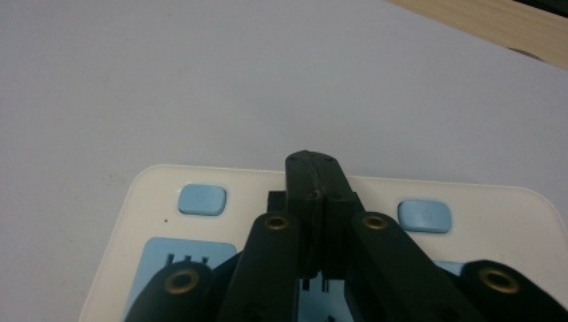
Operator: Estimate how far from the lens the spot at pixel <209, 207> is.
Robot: 11.1cm.
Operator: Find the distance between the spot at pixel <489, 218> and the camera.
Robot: 10.8cm.
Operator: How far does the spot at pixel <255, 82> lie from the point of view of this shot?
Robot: 18.7cm.
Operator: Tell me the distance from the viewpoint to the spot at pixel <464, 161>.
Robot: 15.3cm.
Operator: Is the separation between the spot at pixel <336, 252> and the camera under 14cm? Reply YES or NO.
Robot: YES.
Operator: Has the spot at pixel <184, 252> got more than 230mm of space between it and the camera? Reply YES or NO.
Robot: NO.
